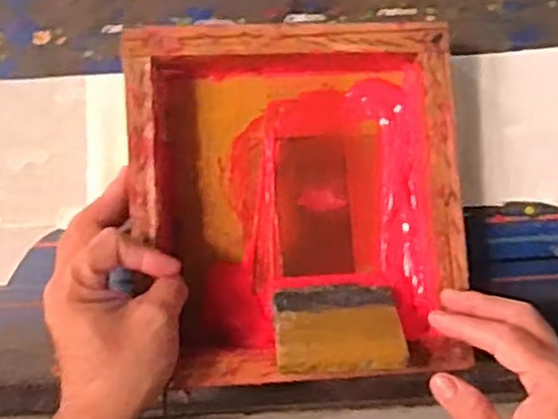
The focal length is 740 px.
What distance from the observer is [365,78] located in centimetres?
57.6

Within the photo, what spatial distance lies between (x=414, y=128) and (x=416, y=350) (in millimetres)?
171

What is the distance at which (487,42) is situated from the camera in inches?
23.49

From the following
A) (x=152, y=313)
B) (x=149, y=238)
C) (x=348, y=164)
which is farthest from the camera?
(x=348, y=164)

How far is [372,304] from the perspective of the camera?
1.729 ft

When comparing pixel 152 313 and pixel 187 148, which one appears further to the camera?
pixel 187 148

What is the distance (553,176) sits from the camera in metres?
0.570

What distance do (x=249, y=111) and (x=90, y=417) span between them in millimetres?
252

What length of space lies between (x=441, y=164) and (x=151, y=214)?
21.2 centimetres

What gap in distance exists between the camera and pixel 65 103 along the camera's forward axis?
60.6cm

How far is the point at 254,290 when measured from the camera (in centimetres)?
55.7

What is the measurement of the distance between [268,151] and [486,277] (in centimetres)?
19.5

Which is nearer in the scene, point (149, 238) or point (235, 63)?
point (149, 238)

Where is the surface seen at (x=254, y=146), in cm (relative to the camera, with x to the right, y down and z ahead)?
(-1.9, -4.9, 57.1)

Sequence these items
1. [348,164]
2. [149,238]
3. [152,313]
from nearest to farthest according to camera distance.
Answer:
[152,313], [149,238], [348,164]

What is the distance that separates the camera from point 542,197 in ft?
1.865

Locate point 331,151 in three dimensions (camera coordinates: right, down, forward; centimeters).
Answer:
(4.1, -4.5, 57.2)

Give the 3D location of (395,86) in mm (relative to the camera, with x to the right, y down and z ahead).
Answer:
(91, -97, 575)

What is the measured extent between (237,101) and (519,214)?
23.7cm

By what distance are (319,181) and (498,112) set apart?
15.4cm

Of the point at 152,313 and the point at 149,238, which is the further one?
the point at 149,238

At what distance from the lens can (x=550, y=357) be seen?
436mm

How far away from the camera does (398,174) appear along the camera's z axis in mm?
569
